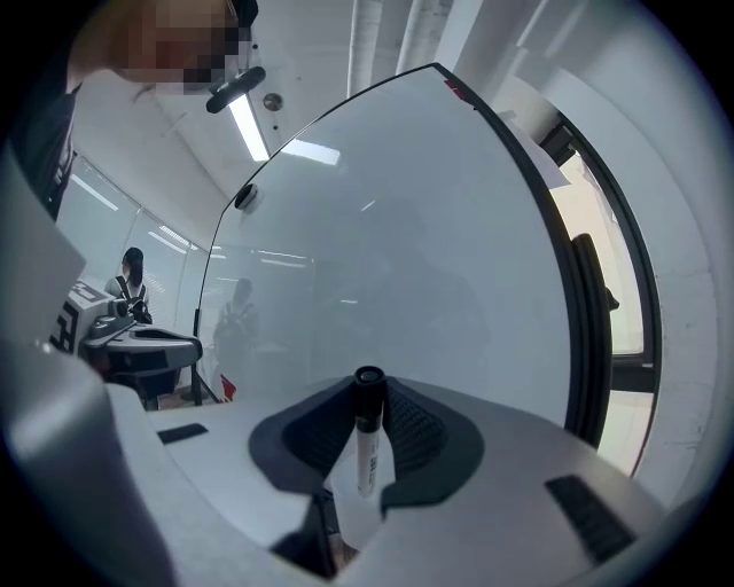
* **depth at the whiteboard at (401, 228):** 19.5 centimeters
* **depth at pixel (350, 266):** 22.2 centimeters
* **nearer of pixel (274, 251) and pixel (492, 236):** pixel (492, 236)
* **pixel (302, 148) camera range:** 40.1 centimeters
